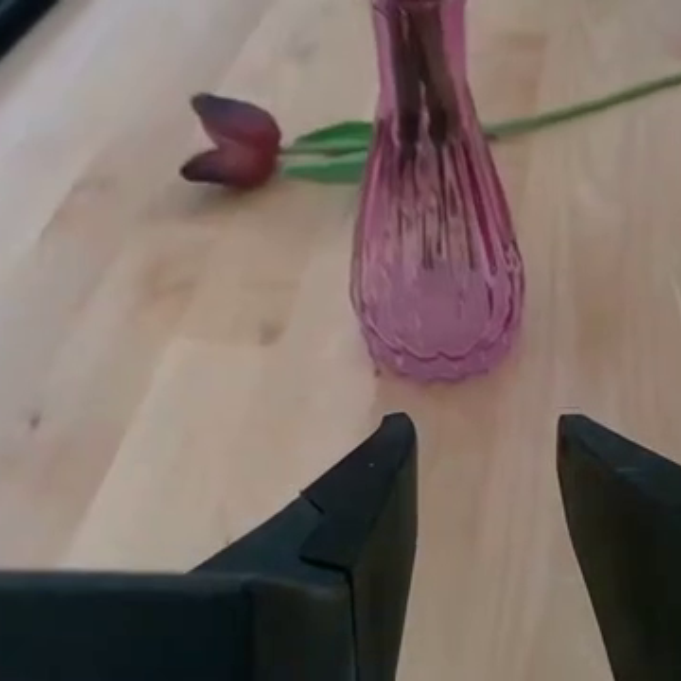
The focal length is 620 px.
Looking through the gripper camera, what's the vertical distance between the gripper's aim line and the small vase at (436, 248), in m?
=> Up: 0.017 m.
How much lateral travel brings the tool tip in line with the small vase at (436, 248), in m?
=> Left: 0.009 m.
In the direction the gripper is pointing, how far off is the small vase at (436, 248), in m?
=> 0.106 m.
